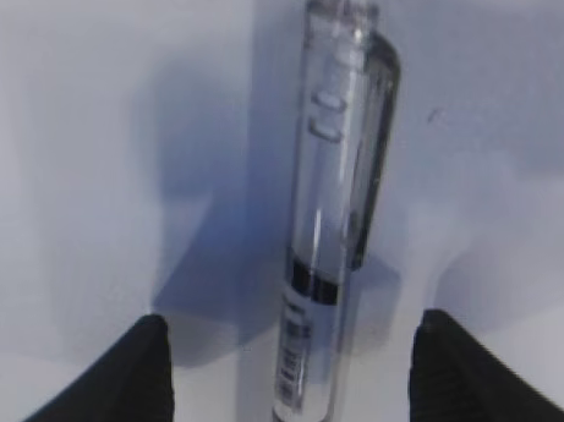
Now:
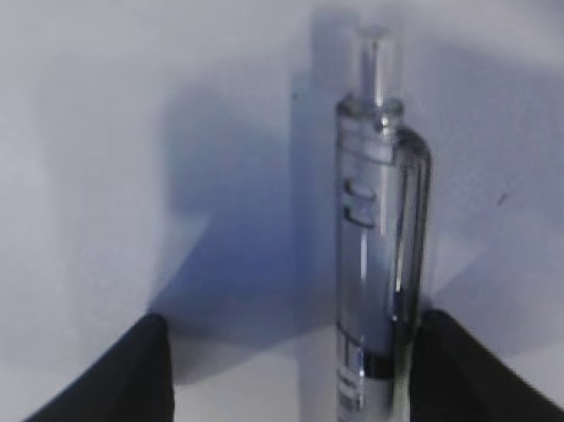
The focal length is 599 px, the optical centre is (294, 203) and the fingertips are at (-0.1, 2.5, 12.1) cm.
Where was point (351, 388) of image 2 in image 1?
[299, 314]
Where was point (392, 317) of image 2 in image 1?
[344, 239]
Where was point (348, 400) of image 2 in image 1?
[294, 327]
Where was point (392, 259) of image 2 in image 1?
[351, 178]
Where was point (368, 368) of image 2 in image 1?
[316, 293]
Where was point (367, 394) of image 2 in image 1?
[313, 320]
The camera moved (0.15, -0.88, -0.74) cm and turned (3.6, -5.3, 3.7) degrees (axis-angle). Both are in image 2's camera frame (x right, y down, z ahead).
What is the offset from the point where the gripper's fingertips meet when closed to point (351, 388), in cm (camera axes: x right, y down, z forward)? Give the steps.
Same point in image 1: (299, 314)
Lens distortion: small
Corrected for the turn = (299, 314) rotated by (-3.6, 5.3, -3.7) degrees = (364, 352)
Disparity in y = 352 - 388 = -36 px
Pixels from centre = 352 - 203 = 149 px
Depth = (focal length * move down - pixels from centre * move ahead) / disparity = (599 * (-0.88) - 149 * (-0.74)) / (-36) = (-527.12 - (-110.26)) / (-36) = -416.86 / (-36) = 11.6 cm
Right of the camera = (x - centre x) * depth / focal length = (351 - 294) * 11.6 / 599 = 1.1 cm
Down from the camera = (y - centre y) * depth / focal length = (388 - 203) * 11.6 / 599 = 3.6 cm
From the fingertips = (right, down, depth) - fingertips = (1.1, 3.6, 11.6) - (-0.1, 2.5, 12.1) = (1.2, 1.1, -0.5) cm
Between the fingers? yes
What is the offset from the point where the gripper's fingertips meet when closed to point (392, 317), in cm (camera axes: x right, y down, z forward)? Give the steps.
Same point in image 1: (344, 239)
Lens distortion: small
Corrected for the turn = (344, 239) rotated by (-3.6, 5.3, -3.7) degrees = (404, 272)
Disparity in y = 272 - 317 = -45 px
Pixels from centre = 272 - 203 = 69 px
Depth = (focal length * move down - pixels from centre * move ahead) / disparity = (599 * (-0.88) - 69 * (-0.74)) / (-45) = (-527.12 - (-51.06)) / (-45) = -476.06 / (-45) = 10.6 cm
Right of the camera = (x - centre x) * depth / focal length = (392 - 294) * 10.6 / 599 = 1.7 cm
Down from the camera = (y - centre y) * depth / focal length = (317 - 203) * 10.6 / 599 = 2.0 cm
From the fingertips = (right, down, depth) - fingertips = (1.7, 2.0, 10.6) - (-0.1, 2.5, 12.1) = (1.8, -0.5, -1.5) cm
Between the fingers? maybe
